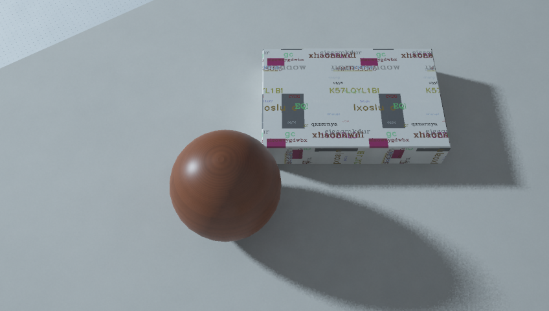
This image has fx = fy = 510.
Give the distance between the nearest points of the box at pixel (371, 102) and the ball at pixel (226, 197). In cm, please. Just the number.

0.6

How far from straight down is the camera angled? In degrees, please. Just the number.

29

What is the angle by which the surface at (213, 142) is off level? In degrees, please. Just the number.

23

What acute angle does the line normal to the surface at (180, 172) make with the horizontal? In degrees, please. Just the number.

43

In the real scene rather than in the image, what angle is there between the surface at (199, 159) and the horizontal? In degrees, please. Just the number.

23

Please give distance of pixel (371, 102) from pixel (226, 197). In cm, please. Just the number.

13.2

